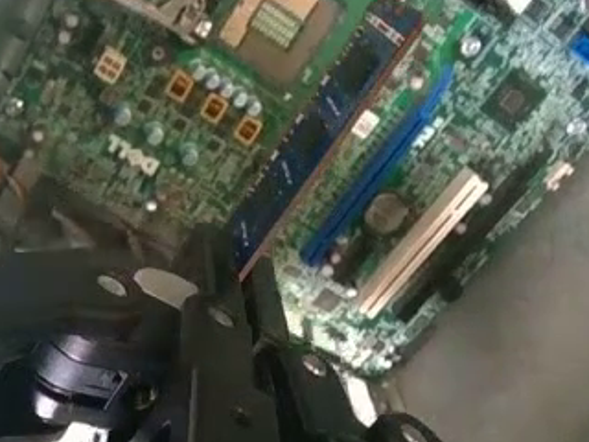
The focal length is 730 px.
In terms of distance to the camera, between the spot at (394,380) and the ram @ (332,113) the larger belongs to the spot at (394,380).
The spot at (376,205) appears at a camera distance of 0.359 m.
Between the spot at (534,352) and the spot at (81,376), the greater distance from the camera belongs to the spot at (534,352).
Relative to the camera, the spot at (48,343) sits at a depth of 0.099 m.
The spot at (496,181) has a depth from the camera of 0.367 m.
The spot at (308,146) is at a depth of 0.147 m.
